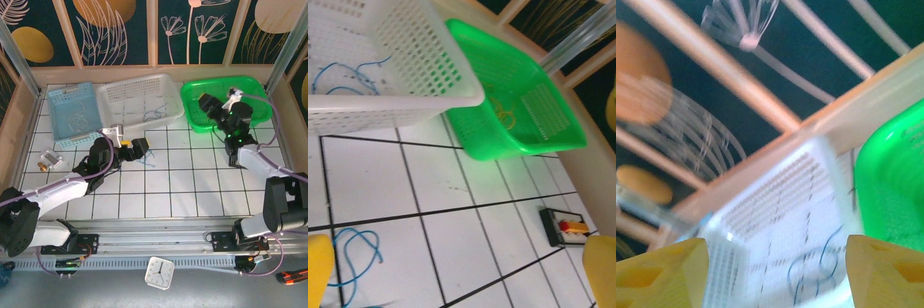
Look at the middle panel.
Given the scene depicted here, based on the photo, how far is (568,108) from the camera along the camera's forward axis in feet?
2.051

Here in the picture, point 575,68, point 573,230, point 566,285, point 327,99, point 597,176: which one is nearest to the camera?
point 327,99

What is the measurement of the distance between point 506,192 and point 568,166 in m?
0.374

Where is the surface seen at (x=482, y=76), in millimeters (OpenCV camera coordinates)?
(47, -176, 579)

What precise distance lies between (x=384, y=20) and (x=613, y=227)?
690 mm

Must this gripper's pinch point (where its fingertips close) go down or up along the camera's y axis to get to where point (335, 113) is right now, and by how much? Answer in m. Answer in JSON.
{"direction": "up", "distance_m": 0.068}

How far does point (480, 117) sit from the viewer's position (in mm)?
364

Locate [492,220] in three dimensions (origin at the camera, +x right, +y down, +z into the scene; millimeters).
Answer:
(45, 99, 379)

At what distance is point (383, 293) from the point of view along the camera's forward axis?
0.742 ft

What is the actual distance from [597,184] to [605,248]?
67.7cm

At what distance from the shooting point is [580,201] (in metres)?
0.635

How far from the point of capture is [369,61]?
0.371 metres

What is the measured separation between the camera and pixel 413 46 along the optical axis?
37.4cm

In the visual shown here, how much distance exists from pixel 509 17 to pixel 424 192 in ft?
1.594

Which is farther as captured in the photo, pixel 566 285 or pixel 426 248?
pixel 566 285

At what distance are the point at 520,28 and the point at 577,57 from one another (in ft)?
0.709

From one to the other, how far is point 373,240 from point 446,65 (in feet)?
0.787

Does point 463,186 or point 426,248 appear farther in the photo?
point 463,186

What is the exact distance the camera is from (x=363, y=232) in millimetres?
242

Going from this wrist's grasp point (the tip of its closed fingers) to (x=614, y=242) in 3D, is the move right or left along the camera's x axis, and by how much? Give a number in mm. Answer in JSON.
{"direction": "right", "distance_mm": 52}

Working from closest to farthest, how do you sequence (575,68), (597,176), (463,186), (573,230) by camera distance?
1. (463,186)
2. (573,230)
3. (597,176)
4. (575,68)

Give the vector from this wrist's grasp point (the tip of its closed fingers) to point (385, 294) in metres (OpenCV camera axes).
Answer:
(-0.068, 0.093, 0.134)

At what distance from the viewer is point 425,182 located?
329 millimetres

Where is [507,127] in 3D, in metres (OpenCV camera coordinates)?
(0.099, -0.058, 0.560)

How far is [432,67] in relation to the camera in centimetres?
36.5

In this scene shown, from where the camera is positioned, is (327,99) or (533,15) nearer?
(327,99)

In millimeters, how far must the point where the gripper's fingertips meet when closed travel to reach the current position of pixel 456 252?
228
